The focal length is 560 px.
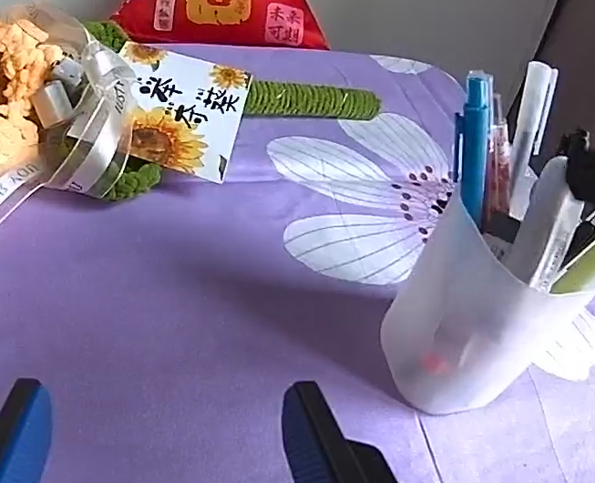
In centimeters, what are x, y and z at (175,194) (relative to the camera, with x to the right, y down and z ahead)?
(-6.8, -2.7, 30.8)

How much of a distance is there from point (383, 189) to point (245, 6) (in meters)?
0.234

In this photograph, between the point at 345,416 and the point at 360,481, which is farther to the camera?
the point at 345,416

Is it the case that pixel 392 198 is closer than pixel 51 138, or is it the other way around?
pixel 51 138

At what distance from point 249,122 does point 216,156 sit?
0.076m

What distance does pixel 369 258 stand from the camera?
0.316 metres

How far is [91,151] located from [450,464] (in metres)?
0.229

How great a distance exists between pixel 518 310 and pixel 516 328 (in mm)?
11

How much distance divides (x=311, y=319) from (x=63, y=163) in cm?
14.6

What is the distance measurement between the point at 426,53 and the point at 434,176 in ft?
1.530

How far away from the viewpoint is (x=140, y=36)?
491 millimetres

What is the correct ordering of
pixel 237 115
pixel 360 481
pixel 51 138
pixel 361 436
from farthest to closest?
pixel 237 115 → pixel 51 138 → pixel 361 436 → pixel 360 481

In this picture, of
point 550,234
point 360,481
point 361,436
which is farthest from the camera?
point 361,436

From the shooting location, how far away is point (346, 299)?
29.0 cm

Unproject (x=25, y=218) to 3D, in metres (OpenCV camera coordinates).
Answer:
(-0.142, -0.013, 0.268)

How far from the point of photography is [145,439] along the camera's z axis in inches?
8.21

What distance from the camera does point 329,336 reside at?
27.1 centimetres

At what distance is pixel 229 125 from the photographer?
32.8 cm

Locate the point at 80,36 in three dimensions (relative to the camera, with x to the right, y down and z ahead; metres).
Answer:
(-0.120, -0.120, 0.290)

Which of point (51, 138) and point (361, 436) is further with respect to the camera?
point (51, 138)

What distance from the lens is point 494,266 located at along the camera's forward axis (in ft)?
0.645

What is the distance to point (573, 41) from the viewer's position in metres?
0.829

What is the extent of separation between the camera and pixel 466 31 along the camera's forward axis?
776mm
